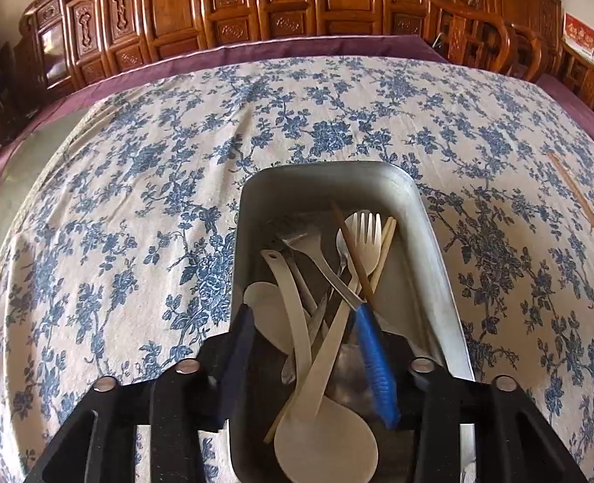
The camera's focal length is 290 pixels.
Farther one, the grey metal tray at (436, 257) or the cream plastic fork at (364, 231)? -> cream plastic fork
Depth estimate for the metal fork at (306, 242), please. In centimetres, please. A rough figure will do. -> 21
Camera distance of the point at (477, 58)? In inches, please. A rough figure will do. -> 24
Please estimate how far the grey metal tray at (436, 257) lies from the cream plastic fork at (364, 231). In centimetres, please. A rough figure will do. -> 6
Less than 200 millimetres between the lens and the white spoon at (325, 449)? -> yes
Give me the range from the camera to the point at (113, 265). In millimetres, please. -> 232
